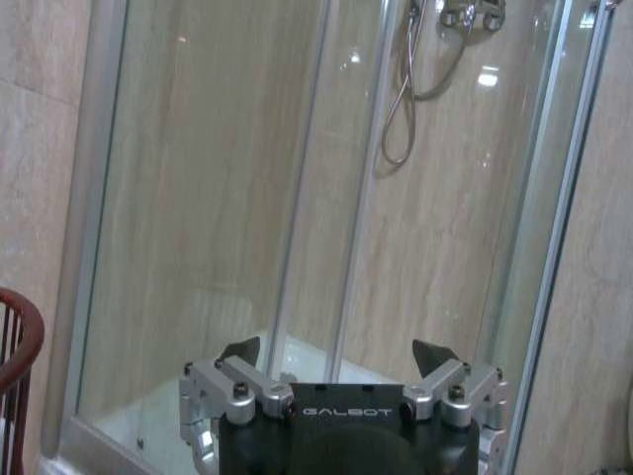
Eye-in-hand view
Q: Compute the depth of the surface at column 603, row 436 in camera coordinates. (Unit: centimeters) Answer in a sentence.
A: In camera coordinates, the surface at column 603, row 436 has a depth of 104.4cm.
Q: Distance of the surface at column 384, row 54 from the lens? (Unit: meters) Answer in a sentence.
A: Seen from the camera, the surface at column 384, row 54 lies at a depth of 0.496m.
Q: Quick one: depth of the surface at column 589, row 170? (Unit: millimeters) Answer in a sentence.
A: Along the camera's viewing axis, the surface at column 589, row 170 is 1059mm out.
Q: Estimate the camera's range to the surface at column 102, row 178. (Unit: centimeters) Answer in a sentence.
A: From the viewpoint of this photo, the surface at column 102, row 178 is 56.3cm away.
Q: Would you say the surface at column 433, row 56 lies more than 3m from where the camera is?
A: no
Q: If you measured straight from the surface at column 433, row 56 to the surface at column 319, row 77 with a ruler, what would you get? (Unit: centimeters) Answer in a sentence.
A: The surface at column 433, row 56 and the surface at column 319, row 77 are 89.5cm apart.
